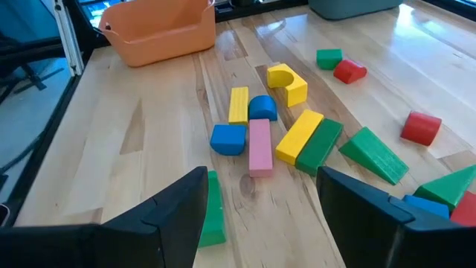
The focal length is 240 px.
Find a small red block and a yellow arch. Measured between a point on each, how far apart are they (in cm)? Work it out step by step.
Small red block: at (422, 123), depth: about 25.9 cm
Yellow arch: at (283, 78), depth: about 34.8 cm
Offset in the image plane: about 15.2 cm
Depth offset = 34.8 - 25.9 = 8.9 cm
Total distance = sqrt(offset in the image plane^2 + depth offset^2) = sqrt(15.2^2 + 8.9^2) = 17.6 cm
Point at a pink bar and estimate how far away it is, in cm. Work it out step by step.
Pixel: (260, 131)
Opposite edges: (249, 148), (271, 148)
Size in pixels = 271 - 249 = 22 px
Actual size: about 2.4 cm
Depth = focal length * actual size / size in pixels = 240 * 2.4 / 22 = 26.2 cm
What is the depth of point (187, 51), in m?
0.46
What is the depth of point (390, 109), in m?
0.31
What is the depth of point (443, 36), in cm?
41.1
